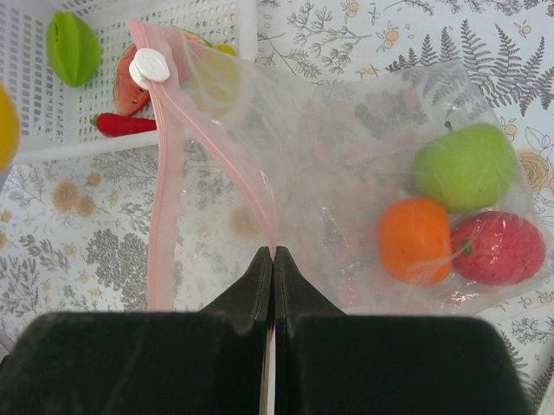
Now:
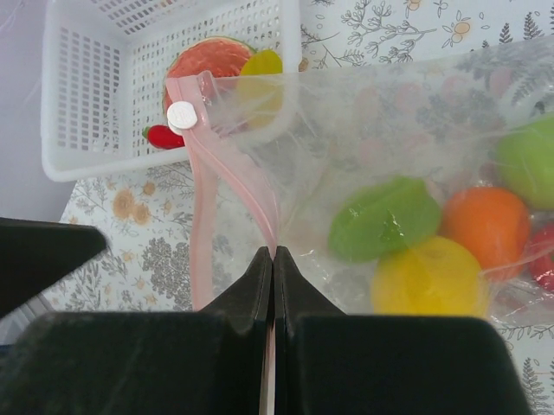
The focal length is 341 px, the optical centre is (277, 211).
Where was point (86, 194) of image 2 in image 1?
[21, 186]
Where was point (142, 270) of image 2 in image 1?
[86, 263]
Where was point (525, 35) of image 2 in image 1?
[442, 45]
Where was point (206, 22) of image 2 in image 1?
[155, 14]
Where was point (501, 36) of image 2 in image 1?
[423, 45]
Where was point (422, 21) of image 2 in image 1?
[359, 27]
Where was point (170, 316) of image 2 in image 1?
on the gripper
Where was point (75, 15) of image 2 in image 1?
out of view
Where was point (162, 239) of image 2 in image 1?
[108, 230]
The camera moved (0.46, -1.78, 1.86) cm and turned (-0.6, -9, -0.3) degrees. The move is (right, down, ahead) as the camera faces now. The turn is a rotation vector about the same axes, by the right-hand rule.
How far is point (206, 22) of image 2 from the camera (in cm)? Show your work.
Same point in image 1: (155, 14)
Lens distortion: small
With the camera's turn undone = (155, 14) rotated by (0.6, 9, 0.3) degrees = (213, 17)
Disparity in x = 213 - 206 = 7 px, too small to triangulate
Depth: about 45.0 cm
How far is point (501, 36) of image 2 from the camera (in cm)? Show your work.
Same point in image 1: (423, 45)
Lens distortion: small
With the camera's turn undone = (423, 45) rotated by (0.6, 9, 0.3) degrees = (494, 27)
Disparity in y = 27 - 36 = -9 px, too small to triangulate
Depth: about 30.6 cm
